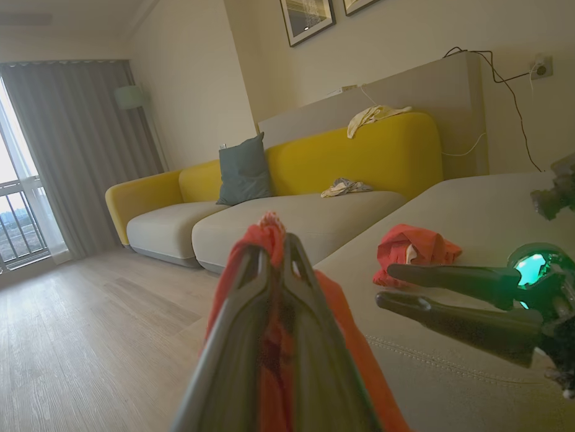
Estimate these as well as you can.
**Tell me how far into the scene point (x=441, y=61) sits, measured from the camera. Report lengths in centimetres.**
138.5

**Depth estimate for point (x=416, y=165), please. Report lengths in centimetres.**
136.7

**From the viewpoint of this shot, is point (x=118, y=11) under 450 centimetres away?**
Yes

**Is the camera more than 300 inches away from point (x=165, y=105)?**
No

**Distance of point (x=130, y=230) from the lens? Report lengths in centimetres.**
254.4

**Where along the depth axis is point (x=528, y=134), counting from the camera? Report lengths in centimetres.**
142.0

